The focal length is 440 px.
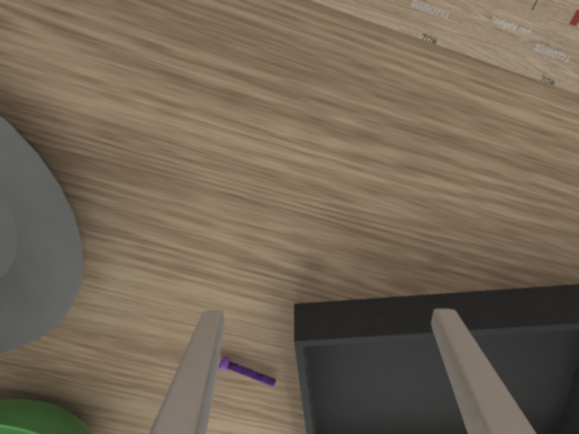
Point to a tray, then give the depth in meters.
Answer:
(417, 370), 0.314 meters

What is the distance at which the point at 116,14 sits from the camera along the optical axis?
0.204 metres

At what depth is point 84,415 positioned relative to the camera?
349 millimetres

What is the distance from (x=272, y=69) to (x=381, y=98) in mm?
56

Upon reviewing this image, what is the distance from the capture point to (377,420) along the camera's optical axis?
0.342m

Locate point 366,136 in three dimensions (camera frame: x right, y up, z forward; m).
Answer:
(0.040, 0.042, 0.231)

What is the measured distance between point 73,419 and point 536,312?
0.322 metres

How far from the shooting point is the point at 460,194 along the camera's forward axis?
24.8cm

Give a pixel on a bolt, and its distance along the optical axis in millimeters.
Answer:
(245, 372), 312 millimeters

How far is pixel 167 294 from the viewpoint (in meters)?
0.287

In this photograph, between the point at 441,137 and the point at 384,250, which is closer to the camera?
the point at 441,137

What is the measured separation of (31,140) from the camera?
0.773 feet

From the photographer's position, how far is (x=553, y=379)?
1.038ft

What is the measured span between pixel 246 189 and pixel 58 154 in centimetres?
10.3

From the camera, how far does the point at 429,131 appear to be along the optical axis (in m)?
0.230

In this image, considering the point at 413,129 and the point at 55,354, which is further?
the point at 55,354

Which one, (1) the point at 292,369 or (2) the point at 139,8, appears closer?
(2) the point at 139,8

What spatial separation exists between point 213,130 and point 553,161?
18.1cm

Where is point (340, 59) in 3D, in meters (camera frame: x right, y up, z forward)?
(0.024, 0.076, 0.213)
